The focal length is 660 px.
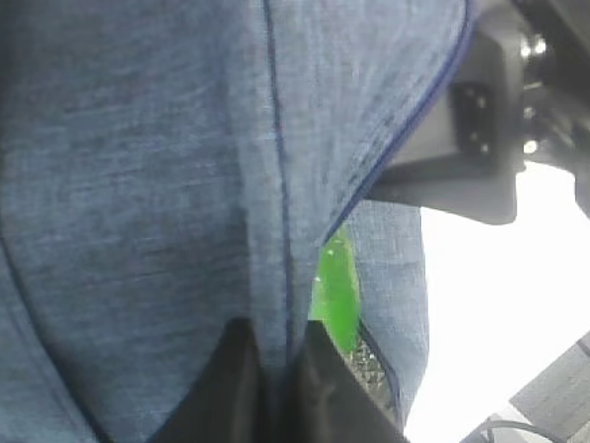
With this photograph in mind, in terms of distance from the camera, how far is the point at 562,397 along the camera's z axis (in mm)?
1396

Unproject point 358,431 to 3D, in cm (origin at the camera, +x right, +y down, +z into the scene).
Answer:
(0.8, 2.6, 8.3)

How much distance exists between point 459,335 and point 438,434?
0.211 feet

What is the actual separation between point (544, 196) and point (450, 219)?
0.237 ft

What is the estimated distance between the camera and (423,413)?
16.96 inches

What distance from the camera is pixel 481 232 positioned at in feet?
1.417

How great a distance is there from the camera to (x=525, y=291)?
449 mm

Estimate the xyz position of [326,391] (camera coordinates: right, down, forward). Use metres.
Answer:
(0.004, 0.023, 0.093)

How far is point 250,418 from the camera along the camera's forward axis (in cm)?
9.0

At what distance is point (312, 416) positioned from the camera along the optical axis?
86 mm

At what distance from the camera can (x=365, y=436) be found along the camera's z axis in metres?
0.082

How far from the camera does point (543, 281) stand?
0.453m

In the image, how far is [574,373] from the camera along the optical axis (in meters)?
1.402

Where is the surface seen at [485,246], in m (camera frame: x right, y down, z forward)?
(0.122, 0.016, 0.435)
